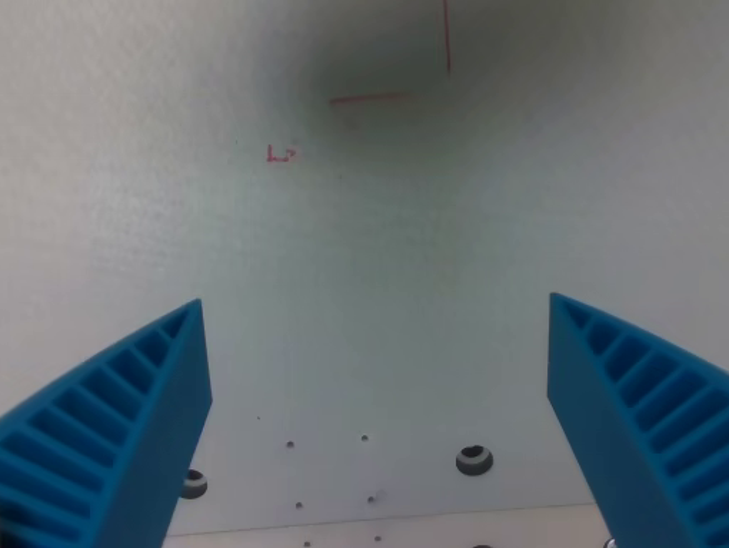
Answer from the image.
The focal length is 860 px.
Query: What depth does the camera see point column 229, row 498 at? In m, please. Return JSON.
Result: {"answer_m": 0.36}
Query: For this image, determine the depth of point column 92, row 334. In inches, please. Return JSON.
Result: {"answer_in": 13}
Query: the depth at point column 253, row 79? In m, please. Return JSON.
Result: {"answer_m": 0.29}
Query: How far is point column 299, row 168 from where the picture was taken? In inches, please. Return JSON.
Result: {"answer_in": 12}
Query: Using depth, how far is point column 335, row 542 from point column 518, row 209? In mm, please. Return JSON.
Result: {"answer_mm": 167}
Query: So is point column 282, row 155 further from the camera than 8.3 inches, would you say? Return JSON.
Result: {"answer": true}
